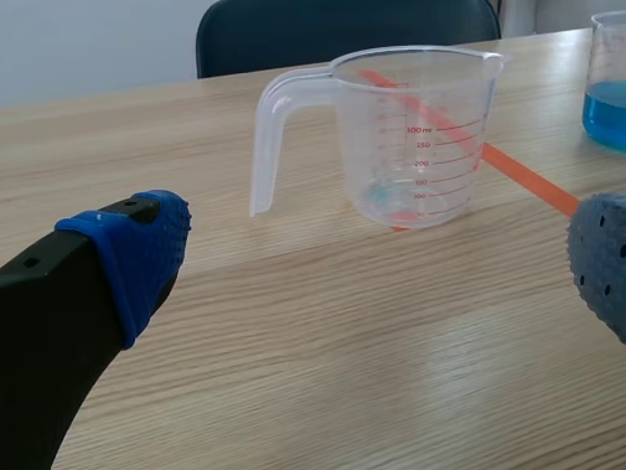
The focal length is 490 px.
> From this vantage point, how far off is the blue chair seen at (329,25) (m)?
0.687 meters
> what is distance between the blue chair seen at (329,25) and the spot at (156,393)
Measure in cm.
61.5 centimeters
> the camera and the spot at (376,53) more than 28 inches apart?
no
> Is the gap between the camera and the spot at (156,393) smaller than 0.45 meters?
yes
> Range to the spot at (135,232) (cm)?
9.4 centimeters
